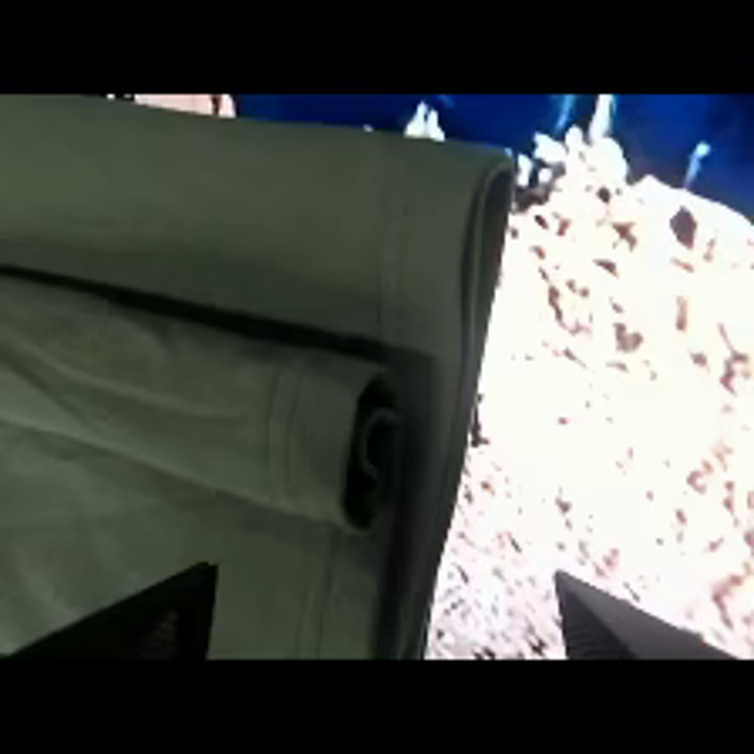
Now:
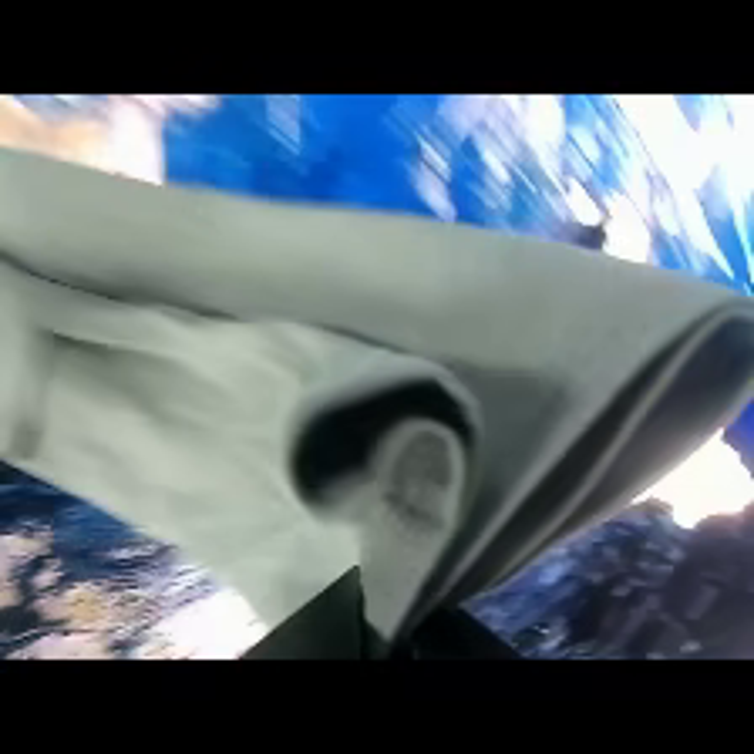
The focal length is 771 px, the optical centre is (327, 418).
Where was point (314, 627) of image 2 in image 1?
on the gripper
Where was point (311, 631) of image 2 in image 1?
on the gripper
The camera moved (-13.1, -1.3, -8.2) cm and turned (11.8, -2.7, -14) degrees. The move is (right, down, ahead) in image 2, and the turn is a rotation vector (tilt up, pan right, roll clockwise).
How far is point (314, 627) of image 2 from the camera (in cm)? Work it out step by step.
Same point in image 1: it moves with the camera, so can't triangulate
Depth ≈ 12.5 cm
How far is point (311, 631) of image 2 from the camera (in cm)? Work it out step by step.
Same point in image 1: it moves with the camera, so can't triangulate
Depth ≈ 12.3 cm
